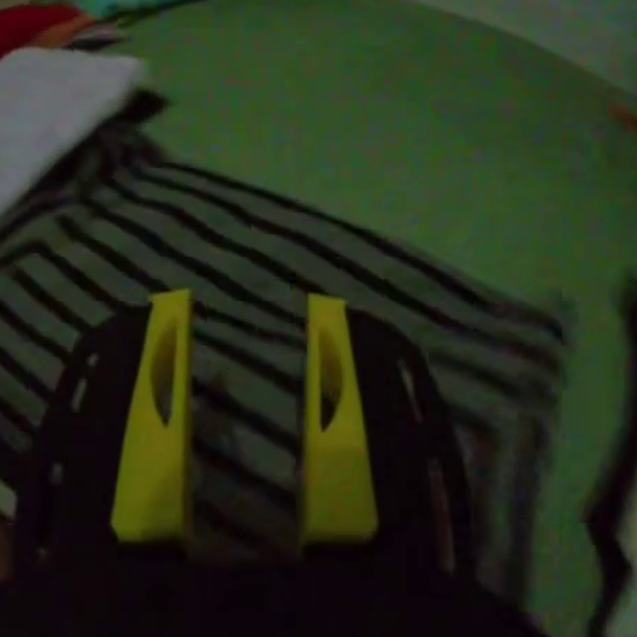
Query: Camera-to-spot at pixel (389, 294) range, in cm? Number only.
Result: 38.1
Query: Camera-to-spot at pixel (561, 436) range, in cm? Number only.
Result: 33.4
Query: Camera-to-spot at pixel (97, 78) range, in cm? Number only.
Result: 44.9
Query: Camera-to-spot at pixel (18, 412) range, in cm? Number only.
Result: 27.2
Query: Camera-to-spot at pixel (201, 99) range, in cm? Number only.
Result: 56.3
